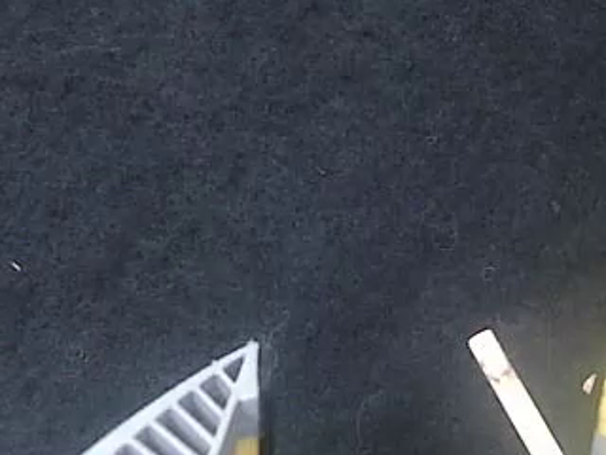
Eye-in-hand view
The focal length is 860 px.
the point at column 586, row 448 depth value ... 17.0 centimeters
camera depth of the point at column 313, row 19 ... 20.7 centimeters
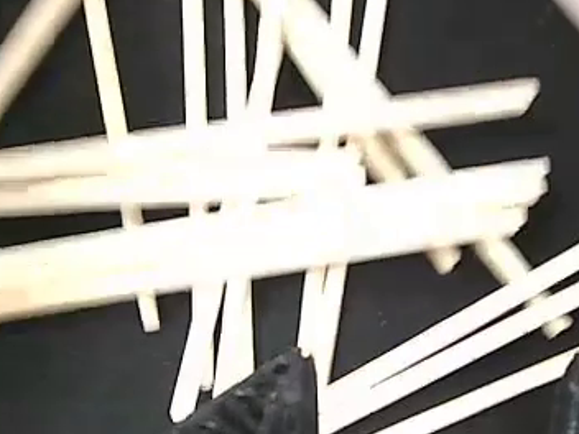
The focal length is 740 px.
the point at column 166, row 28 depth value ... 21.3 centimeters
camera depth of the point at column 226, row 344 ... 21.2 centimeters
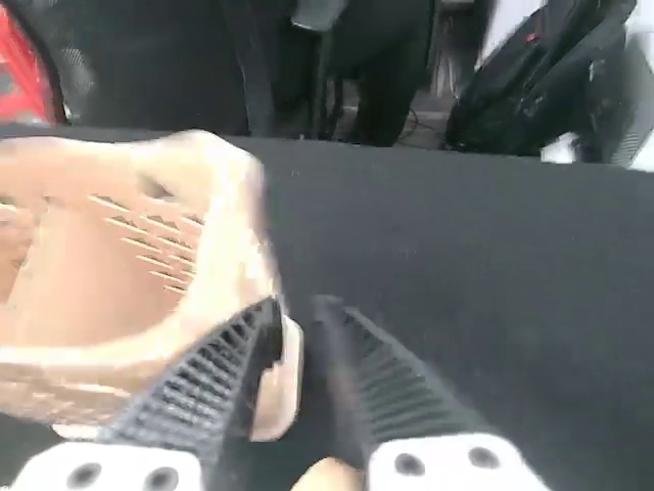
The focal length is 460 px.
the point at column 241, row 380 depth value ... 10.1 centimeters
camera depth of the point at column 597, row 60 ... 62.9 centimeters
